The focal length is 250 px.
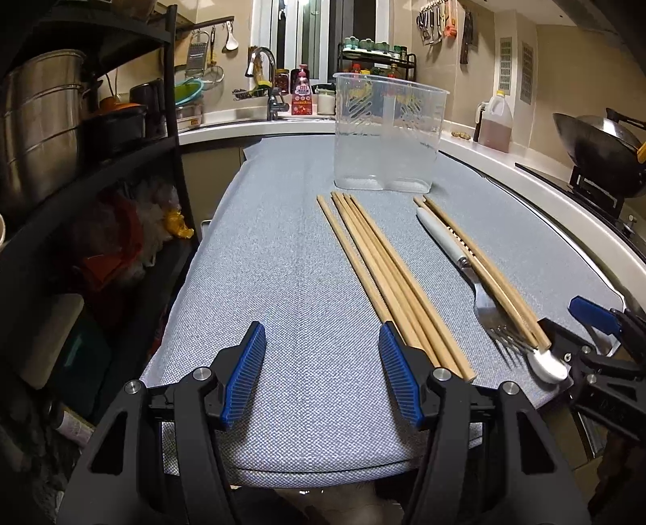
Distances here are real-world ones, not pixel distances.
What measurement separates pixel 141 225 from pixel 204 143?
1.110ft

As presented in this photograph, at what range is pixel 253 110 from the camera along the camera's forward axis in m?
1.10

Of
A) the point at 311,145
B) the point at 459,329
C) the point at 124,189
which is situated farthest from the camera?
the point at 124,189

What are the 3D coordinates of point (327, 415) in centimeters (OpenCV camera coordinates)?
(0.2, 6.5, 9.2)

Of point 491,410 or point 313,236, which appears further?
point 313,236

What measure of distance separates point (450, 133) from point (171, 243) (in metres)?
1.17

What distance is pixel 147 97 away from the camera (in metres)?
0.57

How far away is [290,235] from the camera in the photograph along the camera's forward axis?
21.4cm

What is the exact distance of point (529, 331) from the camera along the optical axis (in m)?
0.12

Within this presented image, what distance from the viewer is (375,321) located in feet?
0.46

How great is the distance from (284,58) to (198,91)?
531 millimetres

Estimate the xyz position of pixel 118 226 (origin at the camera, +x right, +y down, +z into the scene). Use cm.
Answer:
(-54.5, -9.6, 48.8)

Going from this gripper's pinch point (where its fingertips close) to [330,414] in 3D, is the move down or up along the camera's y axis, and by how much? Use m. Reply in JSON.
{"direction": "down", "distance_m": 0.030}

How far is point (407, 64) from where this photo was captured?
92.5cm

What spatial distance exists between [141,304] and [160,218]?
348 millimetres

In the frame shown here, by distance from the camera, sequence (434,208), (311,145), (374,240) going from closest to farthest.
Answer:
(374,240)
(434,208)
(311,145)

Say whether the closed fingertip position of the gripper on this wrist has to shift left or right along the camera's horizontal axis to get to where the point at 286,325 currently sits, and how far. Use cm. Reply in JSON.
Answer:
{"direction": "left", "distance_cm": 2.0}

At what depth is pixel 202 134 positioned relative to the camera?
2.170ft

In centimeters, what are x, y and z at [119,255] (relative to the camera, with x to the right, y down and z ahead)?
(-52.7, -1.8, 47.9)

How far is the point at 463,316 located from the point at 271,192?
254 millimetres

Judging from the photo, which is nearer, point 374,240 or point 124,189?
point 374,240

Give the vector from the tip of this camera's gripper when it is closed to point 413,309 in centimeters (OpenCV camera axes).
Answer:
(5.6, -0.6, 1.4)

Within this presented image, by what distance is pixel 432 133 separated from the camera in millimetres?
282

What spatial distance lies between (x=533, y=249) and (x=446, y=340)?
0.21 metres

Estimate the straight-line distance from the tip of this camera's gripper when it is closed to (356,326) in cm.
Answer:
1.9

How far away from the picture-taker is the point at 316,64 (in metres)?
1.06
